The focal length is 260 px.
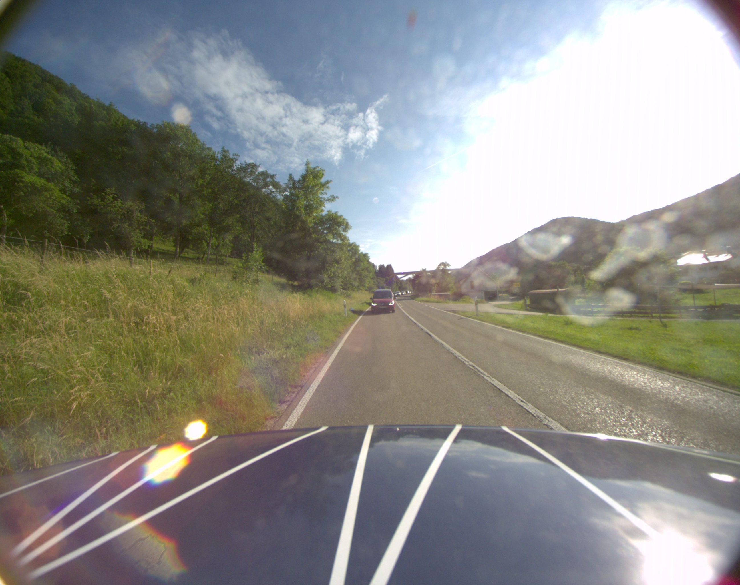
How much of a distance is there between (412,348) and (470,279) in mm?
63906

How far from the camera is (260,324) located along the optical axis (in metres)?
9.83

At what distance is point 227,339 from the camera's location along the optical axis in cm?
703

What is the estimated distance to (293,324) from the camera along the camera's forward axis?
10401 mm

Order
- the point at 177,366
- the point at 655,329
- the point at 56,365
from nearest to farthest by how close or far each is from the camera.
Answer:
the point at 56,365 → the point at 177,366 → the point at 655,329

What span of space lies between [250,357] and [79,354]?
3.05 m

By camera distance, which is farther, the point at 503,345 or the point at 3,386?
the point at 503,345

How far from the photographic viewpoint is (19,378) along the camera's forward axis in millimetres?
3065

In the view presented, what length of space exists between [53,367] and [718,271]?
11104cm

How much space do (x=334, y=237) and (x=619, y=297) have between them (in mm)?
43976

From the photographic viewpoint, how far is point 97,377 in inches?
156

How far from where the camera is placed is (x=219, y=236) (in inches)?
1912

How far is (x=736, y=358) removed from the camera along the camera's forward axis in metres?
7.08

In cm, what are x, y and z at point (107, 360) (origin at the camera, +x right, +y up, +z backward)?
(-470, -117, -463)

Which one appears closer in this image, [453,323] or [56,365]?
[56,365]

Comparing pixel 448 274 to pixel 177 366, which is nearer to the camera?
pixel 177 366

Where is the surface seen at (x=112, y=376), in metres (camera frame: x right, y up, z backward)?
(-3.91, -1.22, -3.91)

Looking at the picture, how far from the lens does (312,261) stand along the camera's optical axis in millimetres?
25159

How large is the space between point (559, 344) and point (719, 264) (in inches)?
3964

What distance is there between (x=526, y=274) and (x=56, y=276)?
2750 inches

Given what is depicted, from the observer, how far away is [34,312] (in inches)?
193

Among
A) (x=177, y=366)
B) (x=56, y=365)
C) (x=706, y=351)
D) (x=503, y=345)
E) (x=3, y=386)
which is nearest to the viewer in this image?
(x=3, y=386)

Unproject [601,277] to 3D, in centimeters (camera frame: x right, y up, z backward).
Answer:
(3670, 285, -4142)
